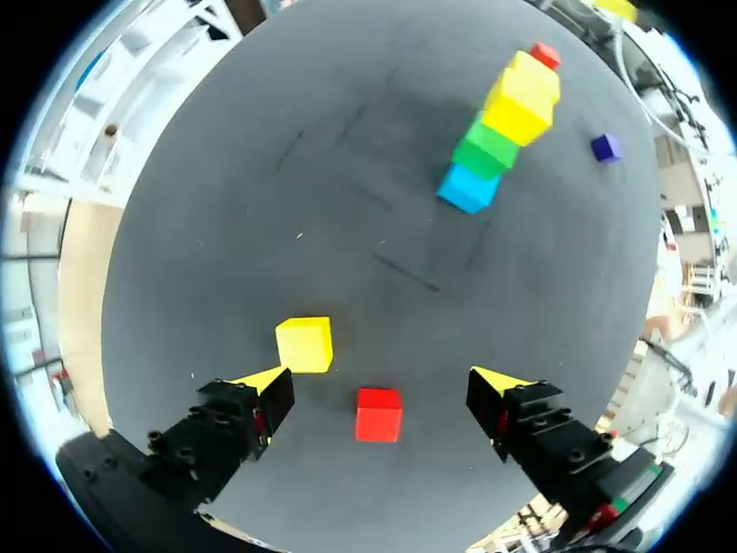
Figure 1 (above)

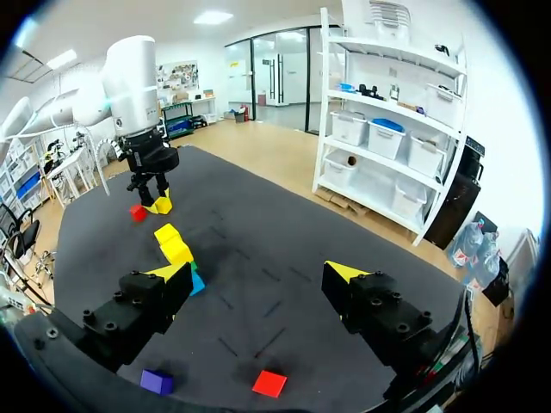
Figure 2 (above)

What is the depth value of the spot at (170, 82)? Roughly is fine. Close to 290 cm.
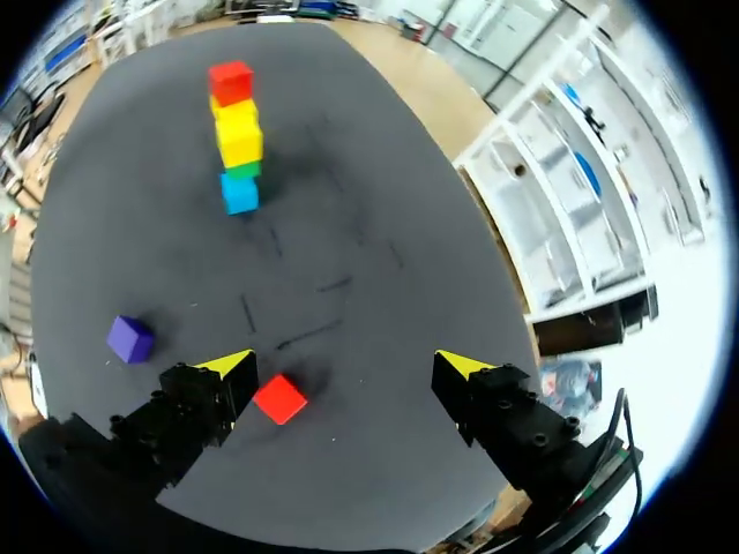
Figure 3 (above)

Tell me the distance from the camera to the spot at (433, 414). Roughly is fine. Roughly 22 cm from the viewpoint.
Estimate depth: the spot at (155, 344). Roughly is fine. Approximately 16 cm.
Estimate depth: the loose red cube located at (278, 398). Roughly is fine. About 16 cm from the camera.
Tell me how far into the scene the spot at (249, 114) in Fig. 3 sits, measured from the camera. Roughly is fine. Approximately 16 cm.
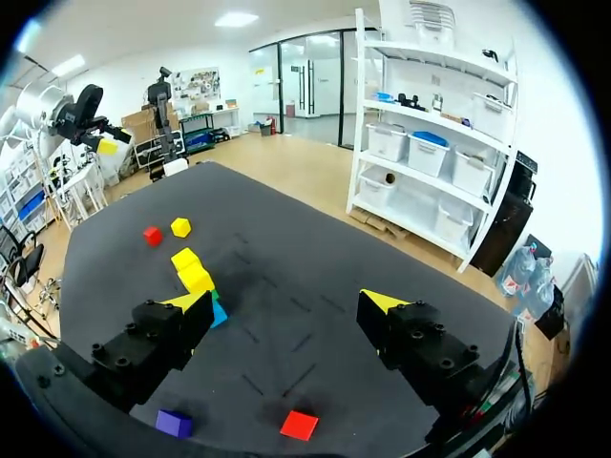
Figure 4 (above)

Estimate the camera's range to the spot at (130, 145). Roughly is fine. It's about 261 cm away.
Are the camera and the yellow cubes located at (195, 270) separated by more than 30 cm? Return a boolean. False
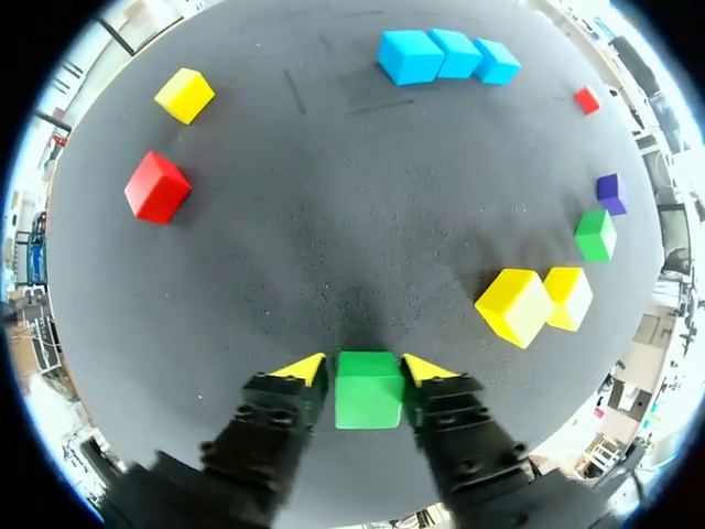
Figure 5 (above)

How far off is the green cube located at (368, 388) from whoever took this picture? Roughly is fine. Close to 9 cm.
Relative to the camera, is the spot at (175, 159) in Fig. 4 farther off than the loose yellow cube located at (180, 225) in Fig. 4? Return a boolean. True
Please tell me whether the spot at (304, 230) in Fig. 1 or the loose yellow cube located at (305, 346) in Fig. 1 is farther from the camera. The spot at (304, 230) in Fig. 1.
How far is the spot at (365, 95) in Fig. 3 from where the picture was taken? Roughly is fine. 35 cm, roughly.
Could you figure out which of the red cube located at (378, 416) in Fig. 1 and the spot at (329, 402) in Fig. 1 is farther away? The spot at (329, 402) in Fig. 1 is the farther one.
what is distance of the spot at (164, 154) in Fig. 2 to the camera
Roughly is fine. About 31 cm.
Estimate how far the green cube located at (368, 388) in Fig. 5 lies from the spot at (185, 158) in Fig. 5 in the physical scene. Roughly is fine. It comes to 17 cm.
